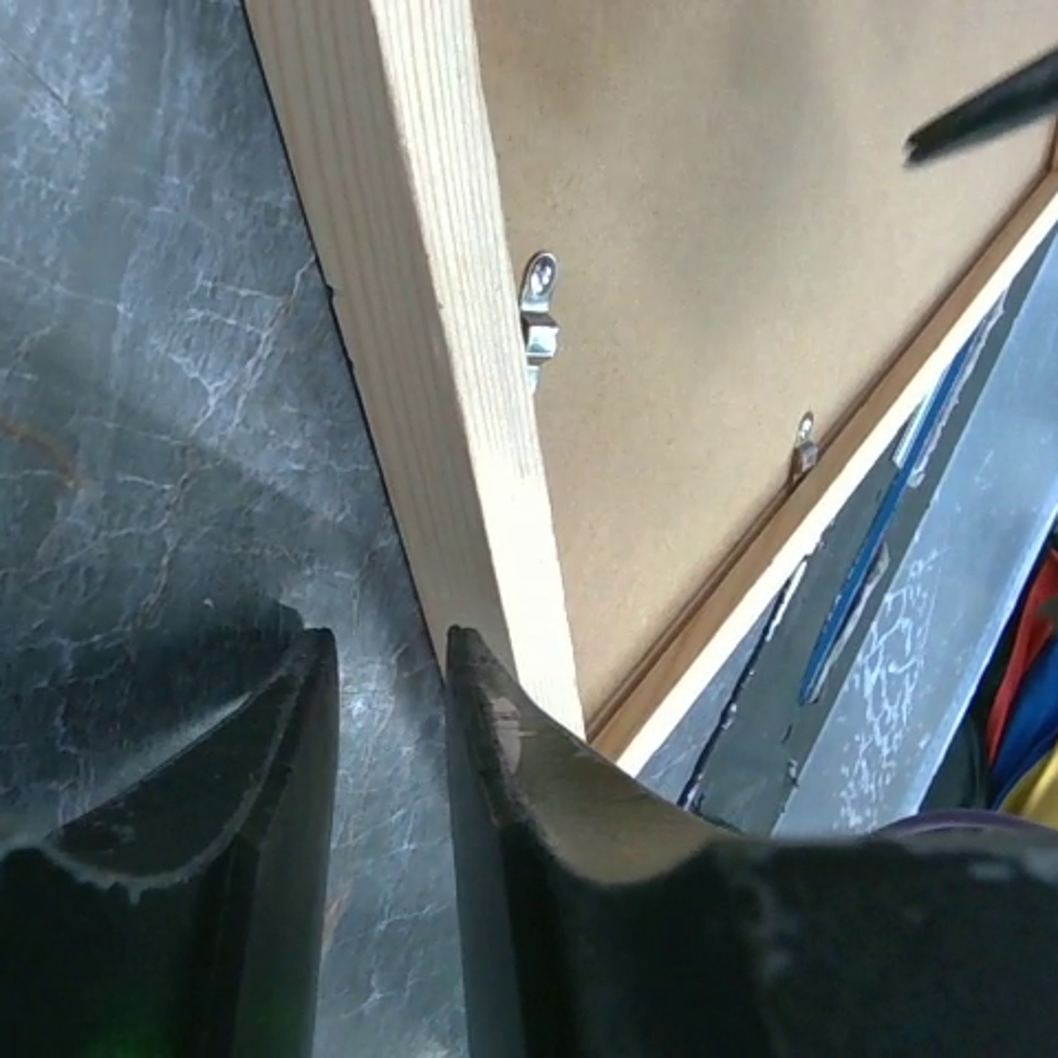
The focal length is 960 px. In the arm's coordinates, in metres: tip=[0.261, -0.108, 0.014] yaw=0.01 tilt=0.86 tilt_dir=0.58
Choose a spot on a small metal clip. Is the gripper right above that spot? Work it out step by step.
Small metal clip: pixel (545, 265)
Going straight down, the gripper lands at: (345, 627)
Offset right in the image ≈ 0.039 m
Offset up in the image ≈ 0.054 m
Image right, in the arm's axes = (cos(yaw), sin(yaw)) = (cos(0.01), sin(0.01)) = (1.000, 0.010)
Image up, in the arm's axes = (-sin(yaw), cos(yaw)) = (-0.010, 1.000)
Move = offset right × image right + offset up × image up = 0.039 × (1.000, 0.010) + 0.054 × (-0.010, 1.000) = (0.038, 0.054) m
Goal = tip + move = (0.261, -0.108) + (0.038, 0.054) = (0.299, -0.054) m
Length of the move = √(0.038² + 0.054²) = 0.066 m
Lined up (within 0.02 m)? 0.066 ≥ 0.02, so no
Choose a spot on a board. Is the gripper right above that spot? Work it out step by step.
Board: pixel (655, 137)
Going straight down, the gripper lands at: (345, 627)
Offset right in the image ≈ 0.069 m
Offset up in the image ≈ 0.071 m
Image right, in the arm's axes = (cos(yaw), sin(yaw)) = (cos(0.01), sin(0.01)) = (1.000, 0.010)
Image up, in the arm's axes = (-sin(yaw), cos(yaw)) = (-0.010, 1.000)
Move = offset right × image right + offset up × image up = 0.069 × (1.000, 0.010) + 0.071 × (-0.010, 1.000) = (0.068, 0.072) m
Goal = tip + move = (0.261, -0.108) + (0.068, 0.072) = (0.329, -0.036) m
Length of the move = √(0.068² + 0.072²) = 0.099 m
Lined up (within 0.02 m)? 0.099 ≥ 0.02, so no
